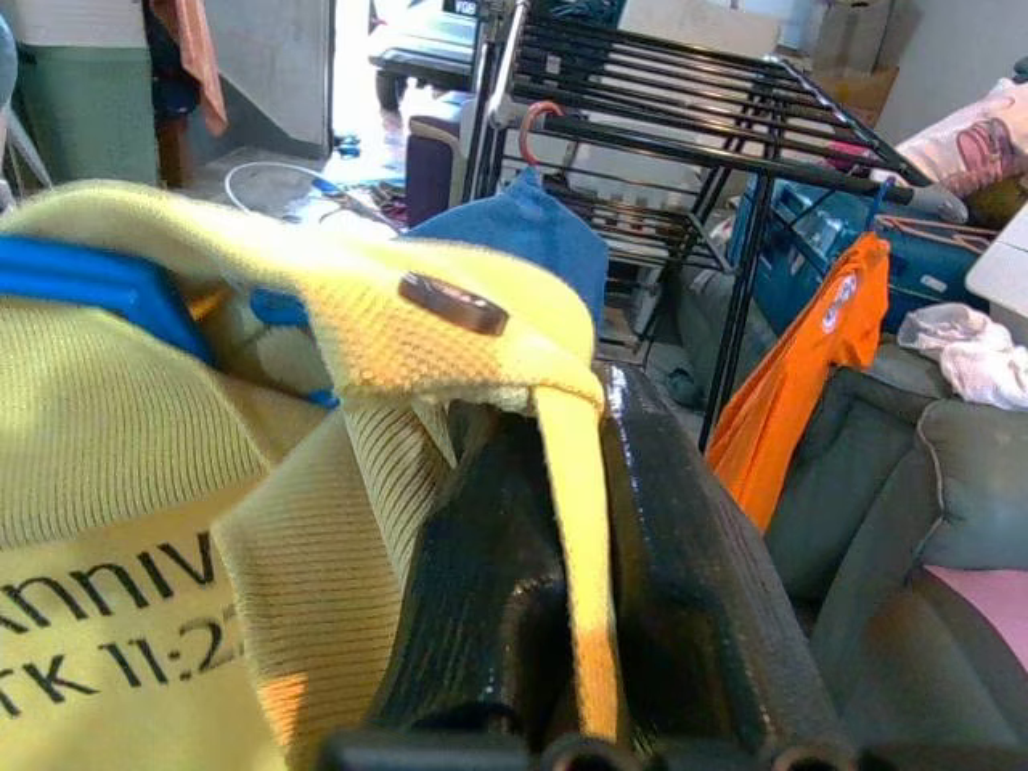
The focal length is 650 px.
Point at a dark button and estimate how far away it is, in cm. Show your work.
Position in the image: (452, 304)
Opposite edges: (401, 282), (505, 327)
Apparent size = sqrt((505 - 401)^2 + (327 - 282)^2) = 113 px
Physical size: about 1.1 cm
Distance = focal length * physical size / apparent size = 650 * 1.1 / 113 = 6.3 cm
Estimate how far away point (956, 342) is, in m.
0.989
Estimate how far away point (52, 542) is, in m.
0.120
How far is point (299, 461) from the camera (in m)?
0.097
